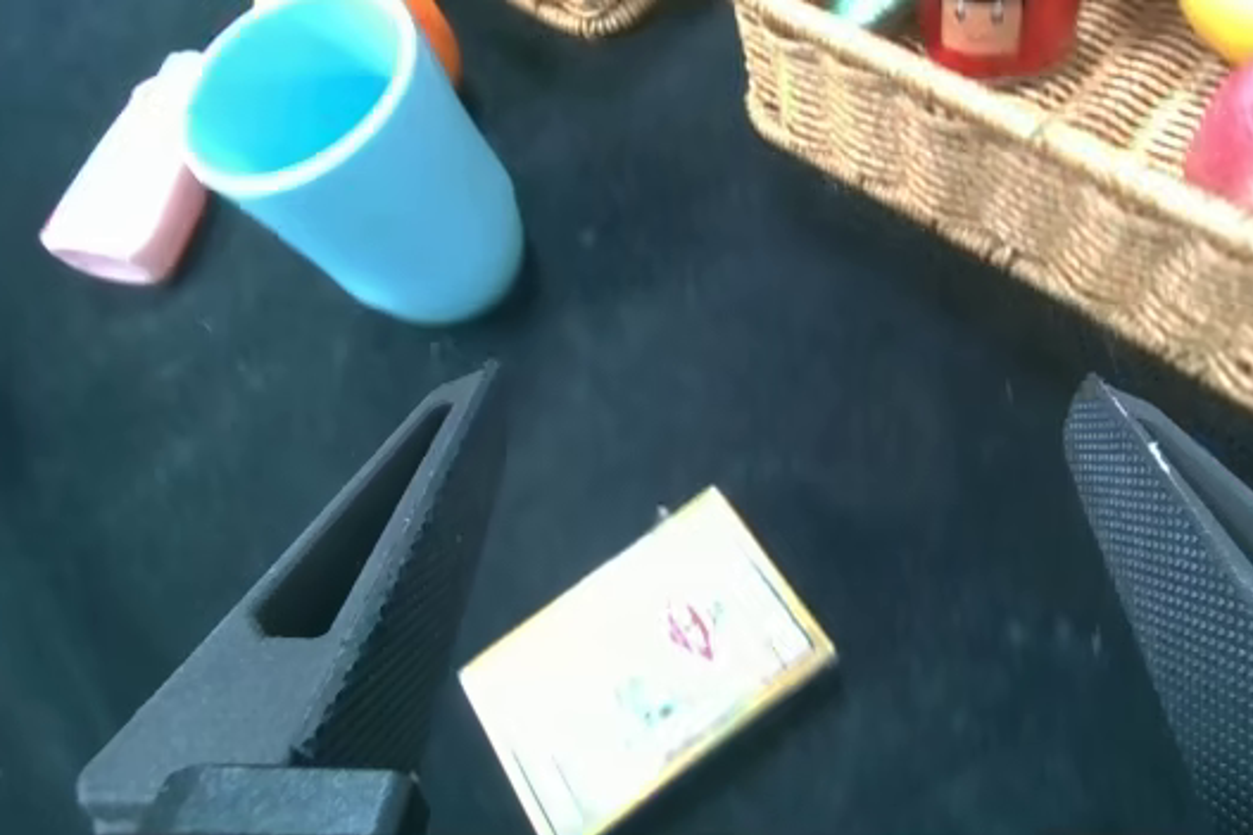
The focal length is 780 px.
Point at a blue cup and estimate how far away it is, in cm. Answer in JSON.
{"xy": [419, 210], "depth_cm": 24.6}
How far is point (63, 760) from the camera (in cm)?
26.6
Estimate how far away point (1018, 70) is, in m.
0.276
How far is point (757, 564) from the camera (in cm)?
22.9
